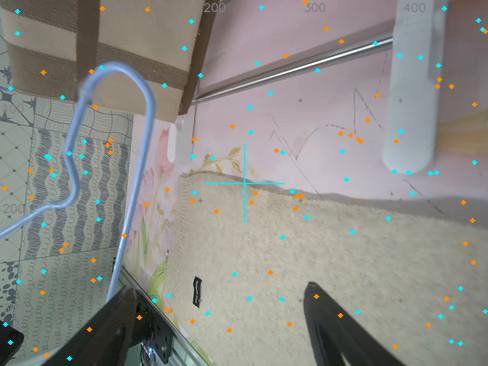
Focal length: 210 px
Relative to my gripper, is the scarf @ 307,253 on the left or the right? Right
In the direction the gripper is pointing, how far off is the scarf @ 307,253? 12.2 centimeters
